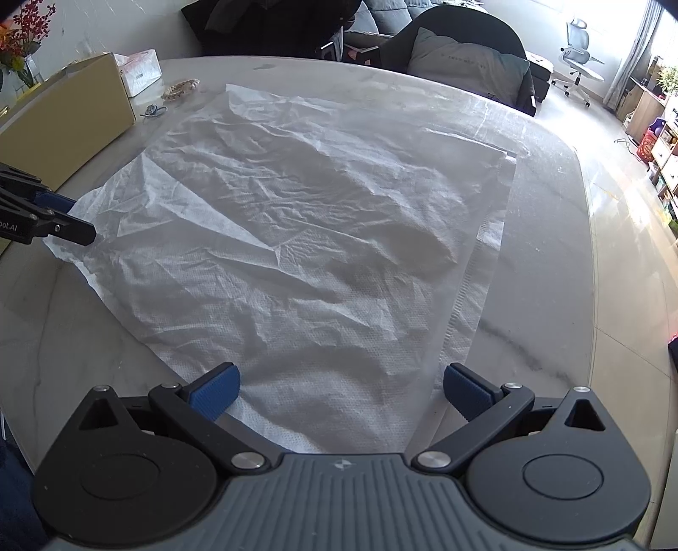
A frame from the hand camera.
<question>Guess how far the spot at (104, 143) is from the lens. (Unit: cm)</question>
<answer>30.2 centimetres.</answer>
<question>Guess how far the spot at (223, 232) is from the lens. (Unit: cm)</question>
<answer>21.0 centimetres.</answer>
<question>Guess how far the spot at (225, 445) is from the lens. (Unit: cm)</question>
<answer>6.1 centimetres.</answer>
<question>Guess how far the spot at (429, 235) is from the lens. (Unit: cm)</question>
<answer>20.8 centimetres.</answer>
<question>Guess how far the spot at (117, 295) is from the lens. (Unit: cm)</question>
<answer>18.8 centimetres.</answer>
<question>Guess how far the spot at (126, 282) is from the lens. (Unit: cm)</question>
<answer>19.3 centimetres.</answer>
